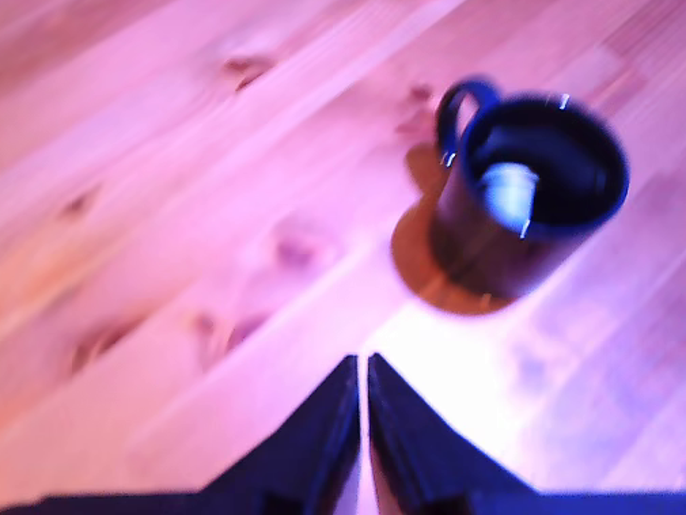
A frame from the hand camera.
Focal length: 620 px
<question>i need the depth for the point at (3, 409)
Round it.</question>
<answer>33 cm.</answer>
<question>Length of the straight line joining the cup seen at (533, 197) and the point at (170, 245)? Round it.</question>
<answer>22 cm.</answer>
<question>Can you estimate how far the point at (395, 326) is from the point at (71, 250)? Round it.</question>
<answer>20 cm.</answer>
<question>Would you say the point at (71, 250) sits under 80 cm away from the camera? Yes or no?</question>
<answer>Yes.</answer>
<question>Which of these is closer to the viewer: the point at (635, 200) or the point at (572, 188)?</question>
<answer>The point at (572, 188).</answer>
<question>If I'm looking through this camera, how far away is the cup seen at (533, 197)? Round it.</question>
<answer>36 cm.</answer>
<question>Next, the distance between the point at (3, 409) and the point at (166, 385). Round it.</question>
<answer>8 cm.</answer>
